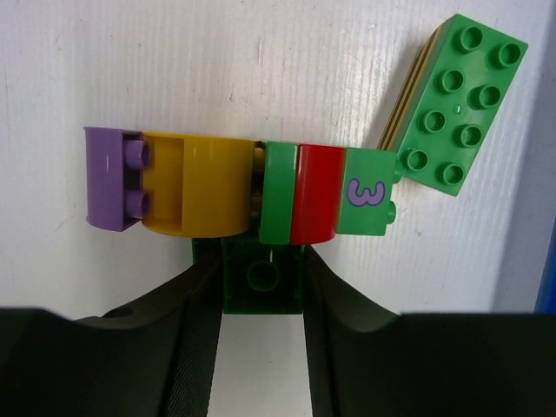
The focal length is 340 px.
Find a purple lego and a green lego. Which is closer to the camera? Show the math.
Purple lego: pixel (118, 154), depth: about 10.3 cm
Green lego: pixel (462, 73), depth: about 12.8 cm
Compare the depths: 10.3 < 12.8
Answer: purple lego
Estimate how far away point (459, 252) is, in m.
0.176
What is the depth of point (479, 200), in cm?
17.0
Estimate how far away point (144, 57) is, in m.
0.153
